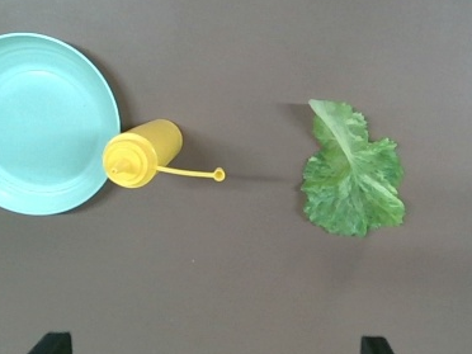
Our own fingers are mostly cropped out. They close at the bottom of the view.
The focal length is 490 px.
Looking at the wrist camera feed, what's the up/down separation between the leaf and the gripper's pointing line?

Target offset 0.005 meters up.

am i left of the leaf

Yes.

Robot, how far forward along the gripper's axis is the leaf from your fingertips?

0.376 meters along the approach axis.

